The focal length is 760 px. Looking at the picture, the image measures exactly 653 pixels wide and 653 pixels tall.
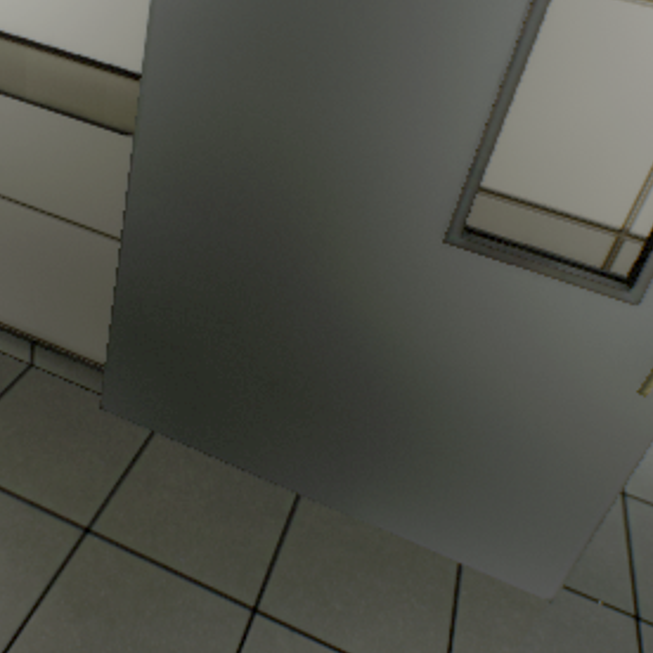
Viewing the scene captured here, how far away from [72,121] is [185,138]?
398 mm

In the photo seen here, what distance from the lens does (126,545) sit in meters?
2.14

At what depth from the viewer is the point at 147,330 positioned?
2253mm

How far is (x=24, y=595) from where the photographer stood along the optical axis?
1944mm

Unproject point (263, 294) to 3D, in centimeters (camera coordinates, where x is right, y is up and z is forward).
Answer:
(-18, 10, 208)

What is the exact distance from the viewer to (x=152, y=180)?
1.97 metres

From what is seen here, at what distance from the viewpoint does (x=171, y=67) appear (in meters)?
1.78

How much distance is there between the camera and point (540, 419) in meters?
2.07

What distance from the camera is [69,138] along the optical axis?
205 centimetres

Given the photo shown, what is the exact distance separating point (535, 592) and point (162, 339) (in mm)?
1288

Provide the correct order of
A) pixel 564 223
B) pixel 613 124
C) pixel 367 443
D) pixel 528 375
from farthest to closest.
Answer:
1. pixel 367 443
2. pixel 528 375
3. pixel 564 223
4. pixel 613 124

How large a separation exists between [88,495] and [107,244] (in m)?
0.73

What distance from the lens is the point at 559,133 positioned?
1.74 meters

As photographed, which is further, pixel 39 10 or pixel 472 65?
pixel 39 10

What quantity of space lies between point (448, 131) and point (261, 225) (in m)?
0.54

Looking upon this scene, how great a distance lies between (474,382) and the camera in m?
2.06

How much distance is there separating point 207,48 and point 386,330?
858mm

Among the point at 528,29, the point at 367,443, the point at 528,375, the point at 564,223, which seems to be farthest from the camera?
the point at 367,443

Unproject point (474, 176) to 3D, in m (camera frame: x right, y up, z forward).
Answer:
(0.33, 0.35, 1.75)

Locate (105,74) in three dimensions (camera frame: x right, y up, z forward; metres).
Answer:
(-0.59, 0.67, 1.87)

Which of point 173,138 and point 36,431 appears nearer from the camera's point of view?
point 173,138

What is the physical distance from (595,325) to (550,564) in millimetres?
781

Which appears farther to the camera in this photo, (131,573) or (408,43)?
(131,573)
